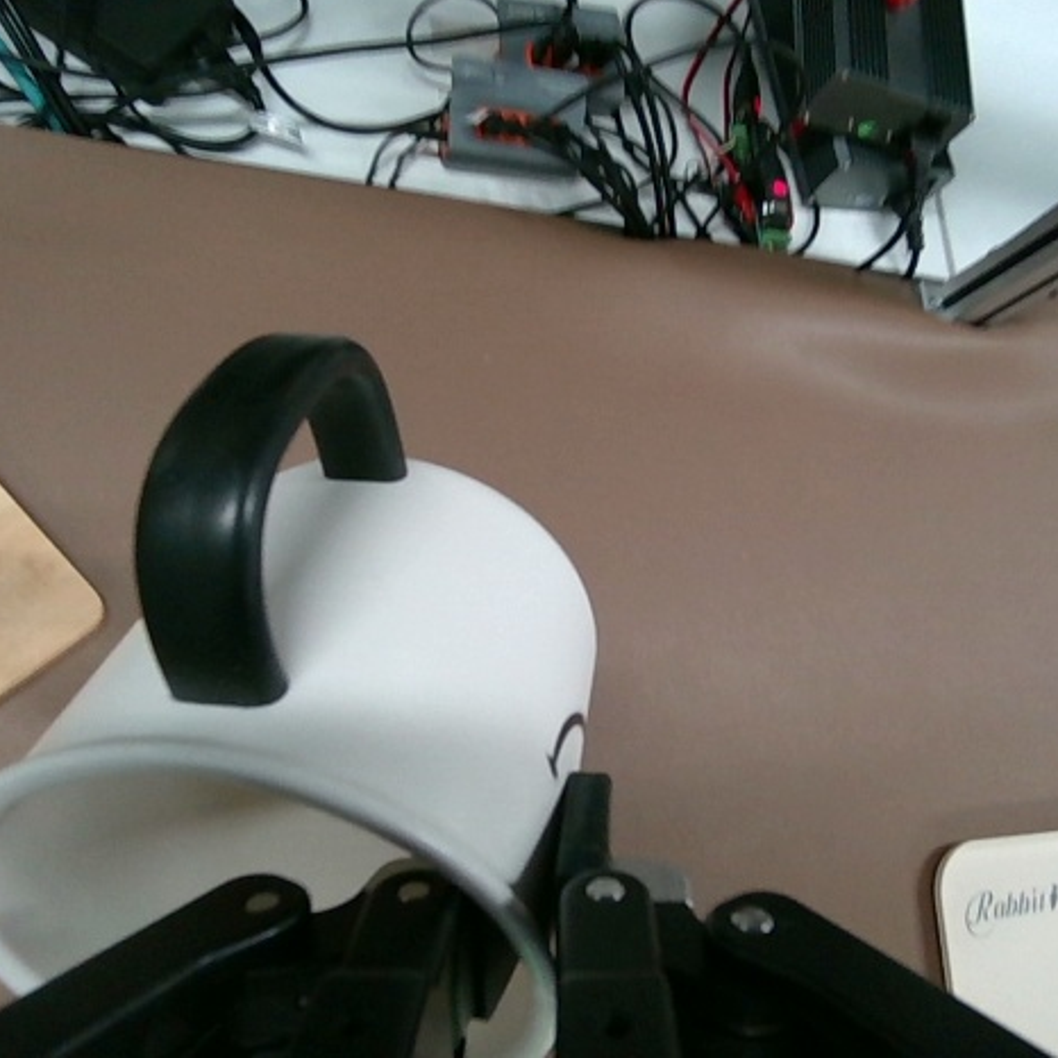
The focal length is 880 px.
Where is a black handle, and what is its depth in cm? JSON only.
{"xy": [216, 462], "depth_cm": 11.2}
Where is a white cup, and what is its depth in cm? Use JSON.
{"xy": [427, 620], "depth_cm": 14.6}
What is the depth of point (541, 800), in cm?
14.3
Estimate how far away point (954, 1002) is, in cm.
9.6
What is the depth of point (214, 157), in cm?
53.7
